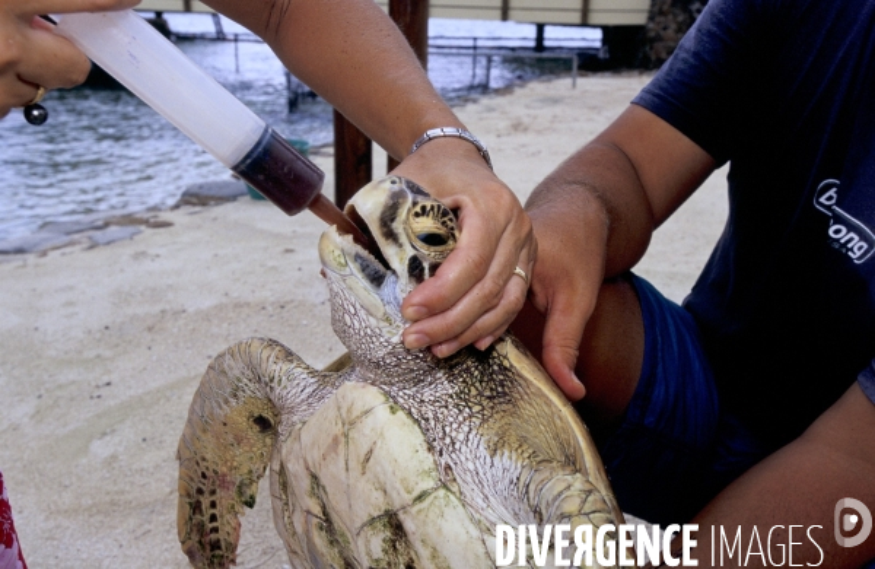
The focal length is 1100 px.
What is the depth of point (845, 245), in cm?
80.3
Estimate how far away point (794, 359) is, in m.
0.858
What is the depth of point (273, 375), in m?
0.864
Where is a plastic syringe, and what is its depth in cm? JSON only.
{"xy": [201, 110], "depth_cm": 68.4}
